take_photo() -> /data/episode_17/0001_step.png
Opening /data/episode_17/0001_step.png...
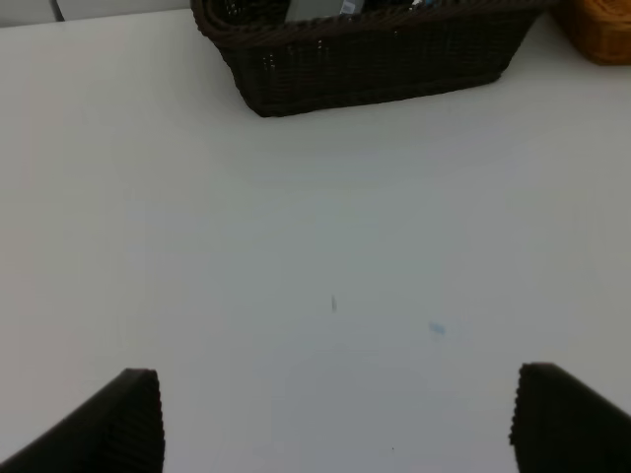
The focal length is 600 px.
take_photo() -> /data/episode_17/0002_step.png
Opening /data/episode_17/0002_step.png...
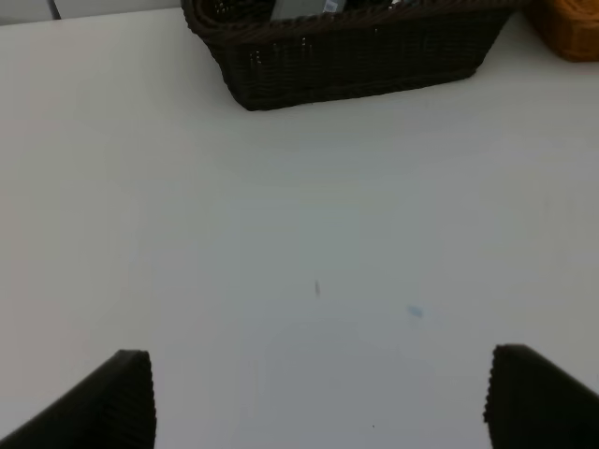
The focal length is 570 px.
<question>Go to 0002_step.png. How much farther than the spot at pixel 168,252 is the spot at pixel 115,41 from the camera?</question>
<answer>About 18.3 cm.</answer>
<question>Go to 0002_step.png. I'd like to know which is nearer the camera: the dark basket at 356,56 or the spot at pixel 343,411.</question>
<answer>The spot at pixel 343,411.</answer>
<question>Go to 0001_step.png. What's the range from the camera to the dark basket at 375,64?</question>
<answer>About 52.1 cm.</answer>
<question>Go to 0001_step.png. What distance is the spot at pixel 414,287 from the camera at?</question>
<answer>About 45.0 cm.</answer>
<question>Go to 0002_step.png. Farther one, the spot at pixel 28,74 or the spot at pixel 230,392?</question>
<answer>The spot at pixel 28,74.</answer>
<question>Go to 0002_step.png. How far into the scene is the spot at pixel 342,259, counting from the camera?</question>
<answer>About 45.7 cm.</answer>
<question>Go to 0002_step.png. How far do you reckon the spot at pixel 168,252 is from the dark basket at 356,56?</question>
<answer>About 24.1 cm.</answer>
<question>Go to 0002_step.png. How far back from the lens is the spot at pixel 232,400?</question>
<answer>About 38.4 cm.</answer>
